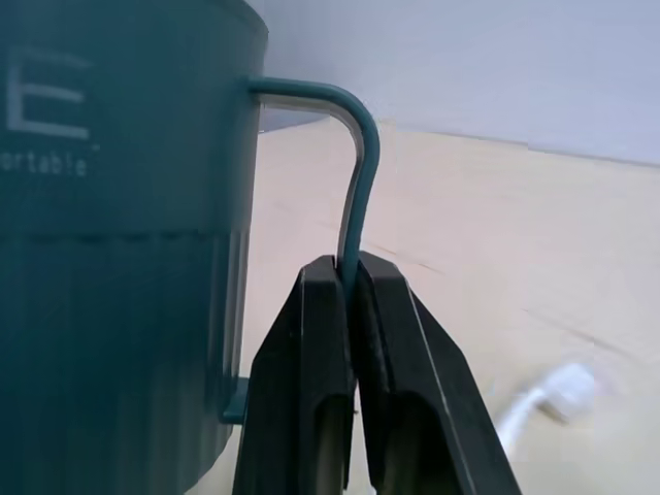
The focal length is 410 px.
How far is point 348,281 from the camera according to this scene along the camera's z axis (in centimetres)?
7.9

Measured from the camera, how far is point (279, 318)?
0.073 meters

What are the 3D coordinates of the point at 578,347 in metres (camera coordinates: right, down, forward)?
(0.134, 0.053, 0.212)

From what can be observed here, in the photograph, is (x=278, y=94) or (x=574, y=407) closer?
(x=278, y=94)

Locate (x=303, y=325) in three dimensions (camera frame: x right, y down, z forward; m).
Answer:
(-0.003, 0.012, 0.065)

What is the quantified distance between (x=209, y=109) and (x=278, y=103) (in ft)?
0.054

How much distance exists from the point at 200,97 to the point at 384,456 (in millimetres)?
66

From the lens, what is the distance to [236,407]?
0.097m

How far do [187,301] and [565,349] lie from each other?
208 mm

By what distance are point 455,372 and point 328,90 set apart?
2.20 inches

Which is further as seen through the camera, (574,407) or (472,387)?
(574,407)

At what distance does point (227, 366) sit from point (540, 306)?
8.71 inches

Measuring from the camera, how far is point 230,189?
0.082m

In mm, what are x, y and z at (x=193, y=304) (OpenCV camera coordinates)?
(-25, 11, 77)

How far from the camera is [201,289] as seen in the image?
78 millimetres

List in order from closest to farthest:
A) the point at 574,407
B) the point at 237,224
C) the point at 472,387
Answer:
the point at 472,387
the point at 237,224
the point at 574,407

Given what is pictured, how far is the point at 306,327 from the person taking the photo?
0.210 feet

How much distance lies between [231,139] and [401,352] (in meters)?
0.051

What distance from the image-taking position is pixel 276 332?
7.0 cm

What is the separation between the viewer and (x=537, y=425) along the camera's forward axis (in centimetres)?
16.8

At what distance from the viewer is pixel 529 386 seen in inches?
7.36

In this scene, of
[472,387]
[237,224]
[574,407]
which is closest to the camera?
[472,387]
